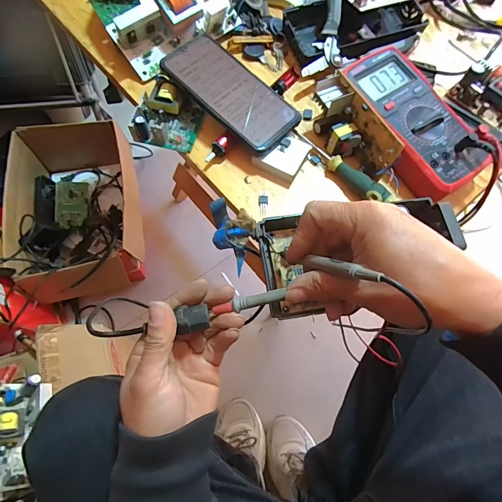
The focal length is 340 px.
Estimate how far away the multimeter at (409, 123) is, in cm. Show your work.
Edges: (365, 55), (460, 188)
Actual size across the view ≈ 18.5 cm
Apparent size = √((460 − 365)² + (188 − 55)²) = 163 px
Distance from the camera = focal length × actual size ÷ apparent size = 340 × 18.5 ÷ 163 = 38.6 cm
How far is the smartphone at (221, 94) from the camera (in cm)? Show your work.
Edges: (177, 48), (283, 137)
Actual size across the view ≈ 16.1 cm
Apparent size = √((283 − 177)² + (137 − 48)²) = 138 px
Distance from the camera = focal length × actual size ÷ apparent size = 340 × 16.1 ÷ 138 = 39.7 cm
